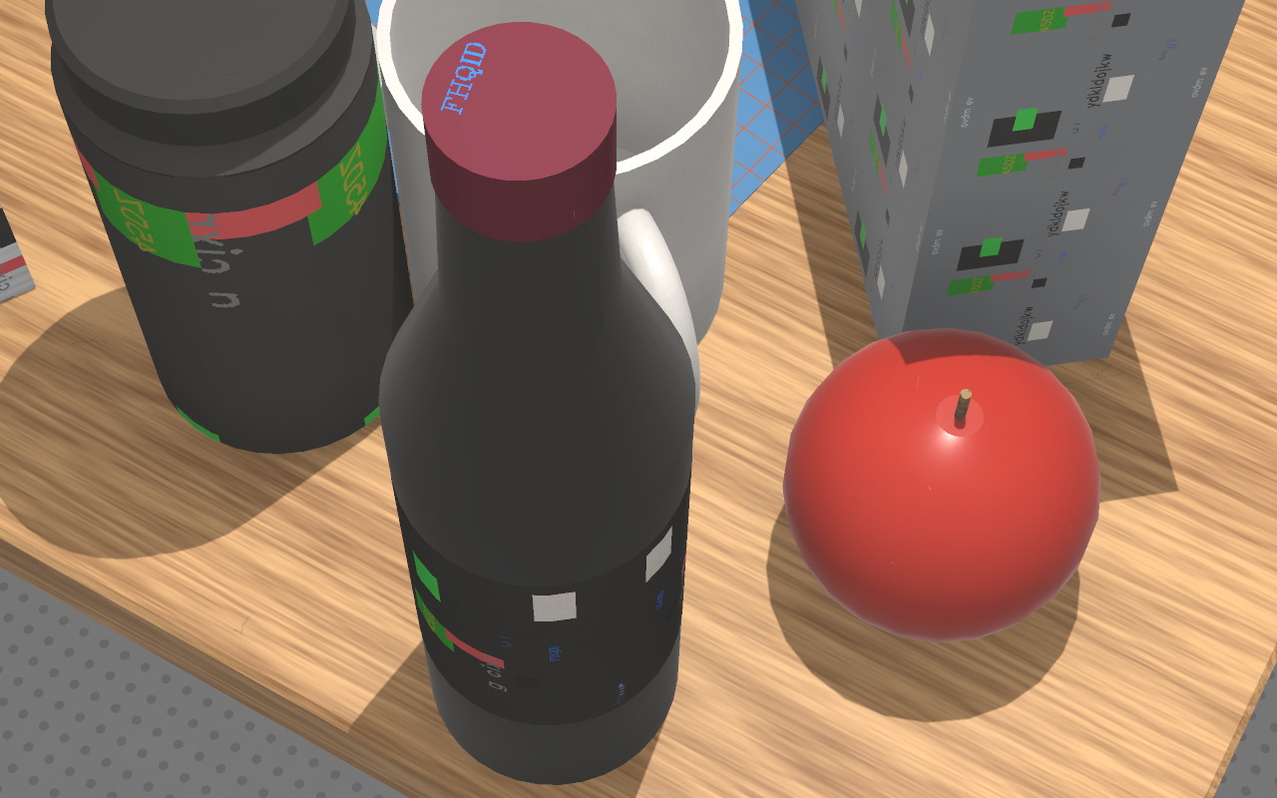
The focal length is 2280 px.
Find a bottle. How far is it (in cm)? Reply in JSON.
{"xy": [539, 423], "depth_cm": 39.8}
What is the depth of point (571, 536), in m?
0.419
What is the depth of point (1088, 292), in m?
0.561
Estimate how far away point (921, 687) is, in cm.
55.0
